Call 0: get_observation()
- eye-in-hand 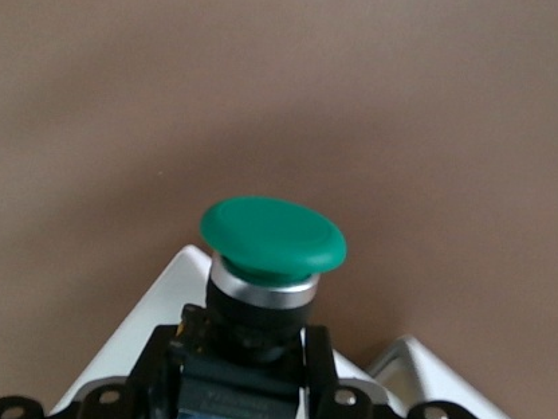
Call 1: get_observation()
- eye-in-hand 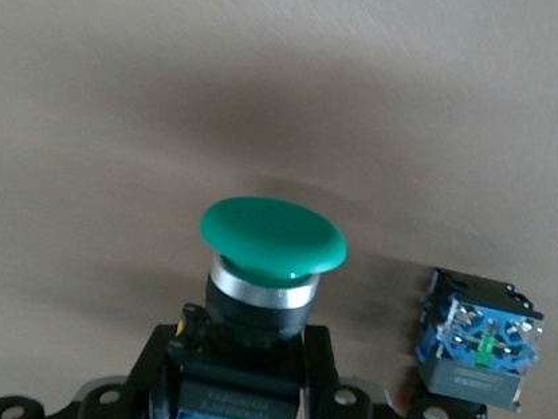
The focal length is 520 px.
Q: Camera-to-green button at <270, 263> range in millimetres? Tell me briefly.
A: The green button at <270, 263> sits about 131 mm away.
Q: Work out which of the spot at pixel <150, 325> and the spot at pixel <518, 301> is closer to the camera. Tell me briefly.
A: The spot at pixel <518, 301> sits closer.
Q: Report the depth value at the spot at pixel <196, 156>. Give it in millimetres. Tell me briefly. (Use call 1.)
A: That's 199 mm.
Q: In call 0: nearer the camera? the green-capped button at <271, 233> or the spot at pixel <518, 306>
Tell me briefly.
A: The green-capped button at <271, 233>, by the look of it.
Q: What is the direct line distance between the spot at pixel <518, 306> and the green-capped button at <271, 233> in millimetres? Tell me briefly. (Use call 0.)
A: Somewhere around 333 mm.
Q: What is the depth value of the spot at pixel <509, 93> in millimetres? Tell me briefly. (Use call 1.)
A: It's about 185 mm away.
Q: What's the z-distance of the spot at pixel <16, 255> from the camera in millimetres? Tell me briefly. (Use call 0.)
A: Roughly 418 mm from the viewpoint.
